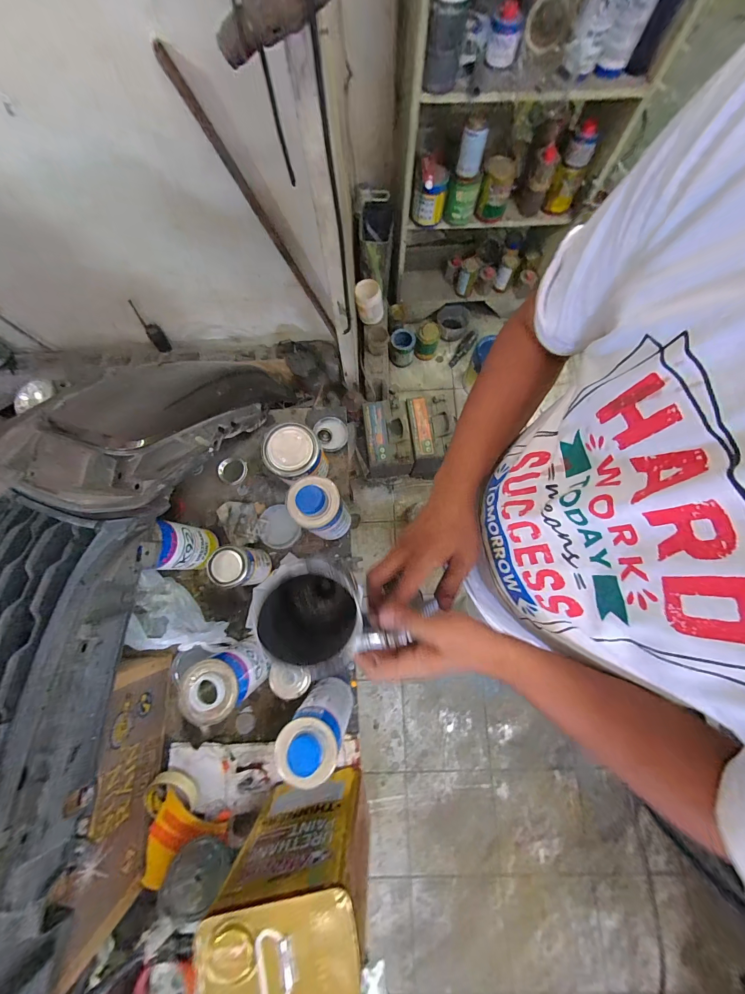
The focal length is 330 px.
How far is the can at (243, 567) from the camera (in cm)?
62.5
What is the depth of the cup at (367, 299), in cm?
131.5
